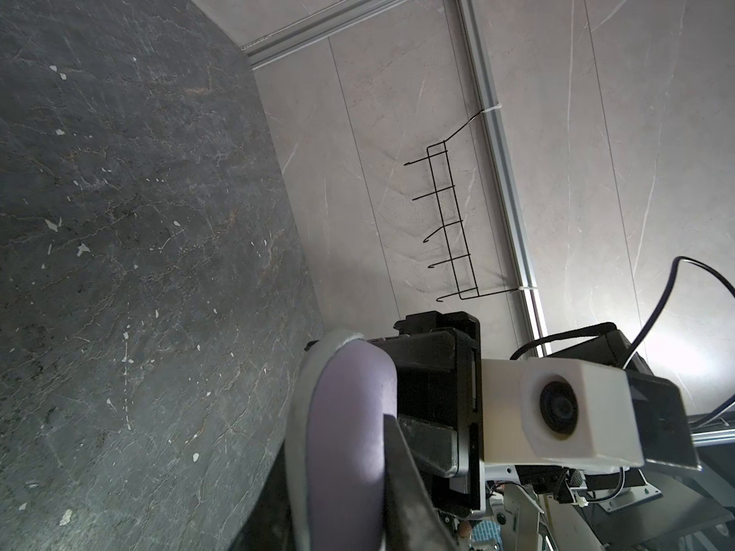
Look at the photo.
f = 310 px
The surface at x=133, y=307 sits 0.255 m from the camera.
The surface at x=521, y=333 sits 0.755 m from the camera.
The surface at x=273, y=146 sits 0.680 m from the camera.
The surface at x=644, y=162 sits 0.671 m from the camera.
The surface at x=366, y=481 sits 0.063 m from the camera.
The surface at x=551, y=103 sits 0.666 m from the camera.
